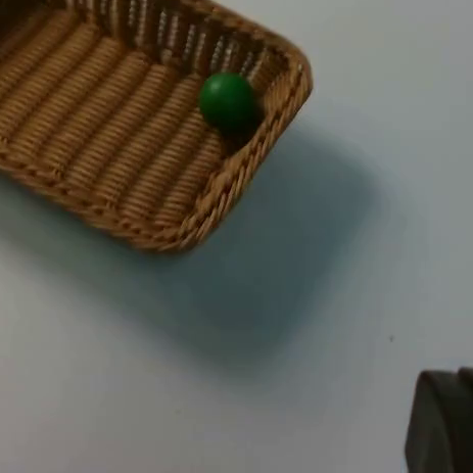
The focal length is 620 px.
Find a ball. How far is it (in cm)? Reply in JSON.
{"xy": [227, 100], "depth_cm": 45.2}
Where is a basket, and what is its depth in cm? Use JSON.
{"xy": [199, 213], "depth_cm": 38.6}
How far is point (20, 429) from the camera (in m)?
0.390
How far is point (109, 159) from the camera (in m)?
0.464
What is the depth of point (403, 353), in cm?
42.8
